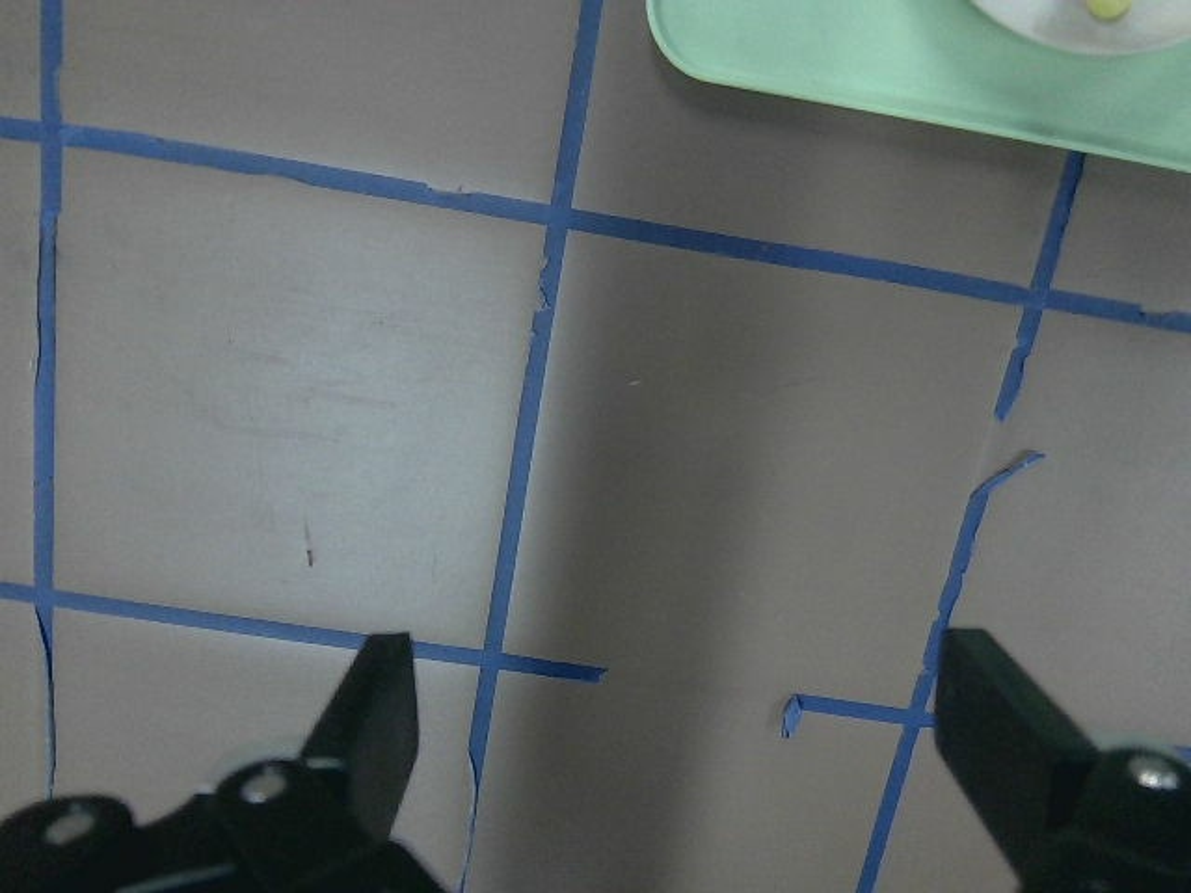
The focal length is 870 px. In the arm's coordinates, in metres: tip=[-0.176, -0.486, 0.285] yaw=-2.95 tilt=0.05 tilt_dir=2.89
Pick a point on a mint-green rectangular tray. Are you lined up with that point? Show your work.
Mint-green rectangular tray: pixel (923, 60)
Spot straight below the gripper: (623, 394)
Gap right in the picture ≈ 0.138 m
Gap up in the picture ≈ 0.153 m
Picture right, in the arm's axes = (cos(yaw), sin(yaw)) = (cos(-2.95), sin(-2.95)) = (-0.982, -0.190)
Picture up, in the arm's axes = (-sin(yaw), cos(yaw)) = (0.190, -0.982)
Move = gap right × picture right + gap up × picture up = 0.138 × (-0.982, -0.190) + 0.153 × (0.190, -0.982) = (-0.106, -0.176) m
New position = tip + move = (-0.176, -0.486) + (-0.106, -0.176) = (-0.282, -0.662) m
Distance to move = √((-0.106)² + (-0.176)²) = 0.205 m
Lined up (within 0.02 m)? 0.205 ≥ 0.02, so no
